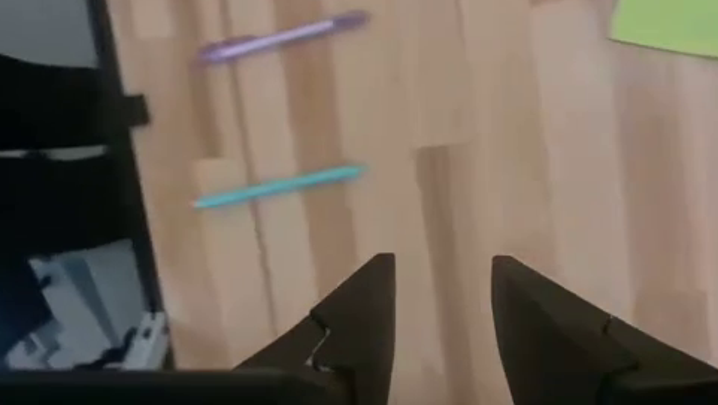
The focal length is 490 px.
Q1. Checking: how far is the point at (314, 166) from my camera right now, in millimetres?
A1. 364

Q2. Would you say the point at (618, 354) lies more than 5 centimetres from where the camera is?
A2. Yes

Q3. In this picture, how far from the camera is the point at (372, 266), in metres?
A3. 0.097

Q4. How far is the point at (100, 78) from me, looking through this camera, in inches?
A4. 16.2

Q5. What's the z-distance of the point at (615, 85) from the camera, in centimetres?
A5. 29.0

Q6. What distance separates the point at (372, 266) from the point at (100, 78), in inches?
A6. 15.7

